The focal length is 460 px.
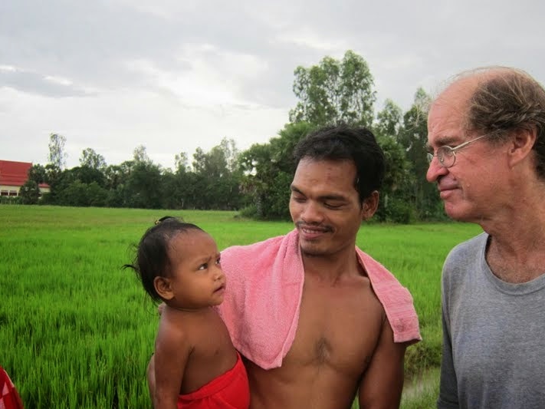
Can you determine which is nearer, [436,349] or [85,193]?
[436,349]

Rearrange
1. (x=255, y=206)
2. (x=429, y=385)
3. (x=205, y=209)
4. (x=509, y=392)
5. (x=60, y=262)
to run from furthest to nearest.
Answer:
(x=205, y=209) > (x=255, y=206) > (x=60, y=262) > (x=429, y=385) > (x=509, y=392)

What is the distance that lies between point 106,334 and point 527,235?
3261mm

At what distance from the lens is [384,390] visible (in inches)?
77.2

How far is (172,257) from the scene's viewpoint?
1.84 metres

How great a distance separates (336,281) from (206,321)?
0.64 m

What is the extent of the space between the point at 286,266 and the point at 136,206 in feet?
117

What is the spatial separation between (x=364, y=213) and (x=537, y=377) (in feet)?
3.17

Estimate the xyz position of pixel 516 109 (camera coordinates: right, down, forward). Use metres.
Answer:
(0.88, -0.34, 1.64)

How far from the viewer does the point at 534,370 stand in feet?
5.01

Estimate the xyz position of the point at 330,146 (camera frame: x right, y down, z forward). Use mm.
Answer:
(261, -261, 2048)

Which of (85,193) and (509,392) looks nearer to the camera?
(509,392)

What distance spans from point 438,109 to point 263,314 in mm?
1122

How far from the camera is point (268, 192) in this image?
23915 millimetres

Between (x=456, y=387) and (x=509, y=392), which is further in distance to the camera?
(x=456, y=387)

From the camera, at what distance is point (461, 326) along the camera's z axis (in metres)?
1.81

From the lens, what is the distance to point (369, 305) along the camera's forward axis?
209cm

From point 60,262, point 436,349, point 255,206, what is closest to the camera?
point 436,349

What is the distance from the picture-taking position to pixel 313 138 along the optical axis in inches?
84.8

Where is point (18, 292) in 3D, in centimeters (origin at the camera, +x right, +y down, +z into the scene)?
(-271, 94, 494)

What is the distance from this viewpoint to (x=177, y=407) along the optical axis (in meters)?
1.76

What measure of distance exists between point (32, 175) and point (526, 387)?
773 inches

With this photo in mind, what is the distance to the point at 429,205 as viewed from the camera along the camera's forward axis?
3126 centimetres
